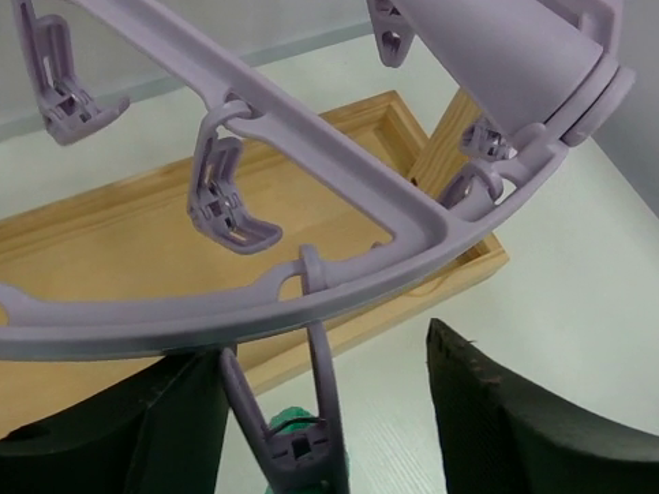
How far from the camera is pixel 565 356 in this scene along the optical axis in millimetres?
569

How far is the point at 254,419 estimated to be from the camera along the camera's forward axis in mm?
120

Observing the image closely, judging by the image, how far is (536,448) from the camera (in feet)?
0.220

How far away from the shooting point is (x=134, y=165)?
1.896 ft

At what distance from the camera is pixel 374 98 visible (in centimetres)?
61.0

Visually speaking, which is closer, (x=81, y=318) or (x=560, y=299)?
(x=81, y=318)

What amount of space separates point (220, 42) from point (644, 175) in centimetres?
57.3

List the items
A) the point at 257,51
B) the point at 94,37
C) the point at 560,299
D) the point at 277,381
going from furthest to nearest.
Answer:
the point at 257,51 → the point at 560,299 → the point at 94,37 → the point at 277,381

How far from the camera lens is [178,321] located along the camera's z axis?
0.104 metres

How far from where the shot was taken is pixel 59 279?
50.2cm

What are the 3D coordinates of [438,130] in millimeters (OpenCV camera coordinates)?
(108, -115, 531)

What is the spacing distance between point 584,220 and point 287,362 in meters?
0.424

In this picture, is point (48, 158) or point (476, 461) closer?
point (476, 461)

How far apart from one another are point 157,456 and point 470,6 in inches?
5.52

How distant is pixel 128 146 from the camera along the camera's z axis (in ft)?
1.926

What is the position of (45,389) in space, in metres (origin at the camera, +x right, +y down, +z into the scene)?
(-0.249, 0.125, 0.457)

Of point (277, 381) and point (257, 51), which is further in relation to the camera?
point (257, 51)

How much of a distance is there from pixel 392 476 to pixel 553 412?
441 mm

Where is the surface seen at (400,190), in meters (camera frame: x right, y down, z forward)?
(0.017, -0.013, 0.127)

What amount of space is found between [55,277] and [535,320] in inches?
19.55

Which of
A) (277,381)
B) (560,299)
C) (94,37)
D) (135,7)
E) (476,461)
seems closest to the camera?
(476,461)

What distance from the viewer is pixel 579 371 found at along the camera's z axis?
1.852 ft

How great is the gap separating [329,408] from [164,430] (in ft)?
0.130
